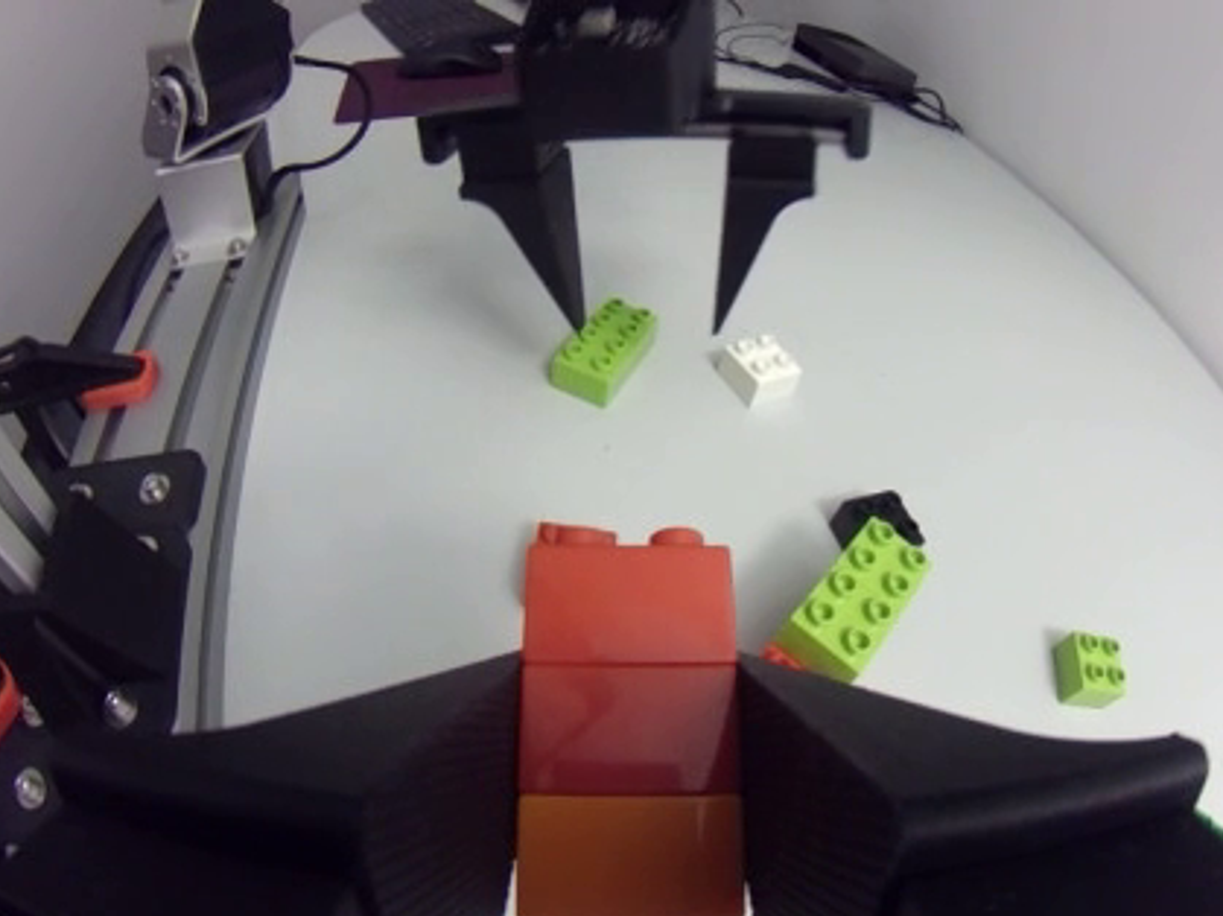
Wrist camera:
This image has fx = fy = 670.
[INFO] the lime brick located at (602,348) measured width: 37 millimeters
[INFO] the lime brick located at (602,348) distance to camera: 329 millimeters
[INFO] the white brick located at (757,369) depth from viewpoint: 335 millimeters
